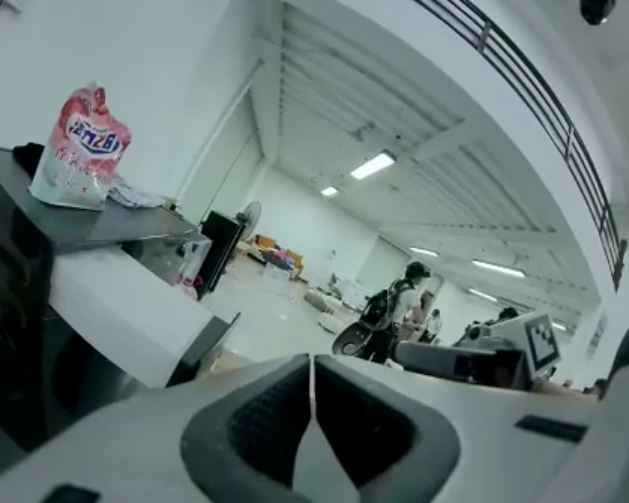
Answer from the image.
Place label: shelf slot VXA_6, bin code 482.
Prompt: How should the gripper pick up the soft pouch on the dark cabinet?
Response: Grip it gently and keep it upright

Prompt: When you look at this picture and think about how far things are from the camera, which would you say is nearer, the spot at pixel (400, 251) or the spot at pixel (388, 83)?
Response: the spot at pixel (388, 83)

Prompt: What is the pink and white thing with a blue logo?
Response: A plastic refill pouch

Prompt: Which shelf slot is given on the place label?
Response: The shelf slot is VXA_6.

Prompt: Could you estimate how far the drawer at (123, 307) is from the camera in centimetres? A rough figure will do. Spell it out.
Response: twenty-seven centimetres

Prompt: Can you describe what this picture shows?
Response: A gripper's wide-angle view of a large white room shows a dark cabinet with an open drawer on the left, a pouch on top of it, and people wearing gear in the background.

